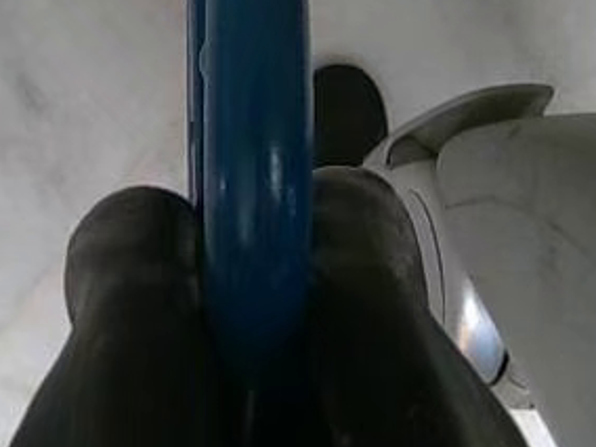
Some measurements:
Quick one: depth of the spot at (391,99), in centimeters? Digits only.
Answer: 60.6
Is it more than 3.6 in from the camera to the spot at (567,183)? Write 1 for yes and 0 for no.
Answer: 1
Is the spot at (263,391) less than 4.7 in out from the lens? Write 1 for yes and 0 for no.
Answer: 1
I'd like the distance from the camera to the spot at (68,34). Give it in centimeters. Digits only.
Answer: 58.6
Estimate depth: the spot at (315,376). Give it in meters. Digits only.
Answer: 0.066
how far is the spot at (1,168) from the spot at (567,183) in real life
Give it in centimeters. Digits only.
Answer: 48.3
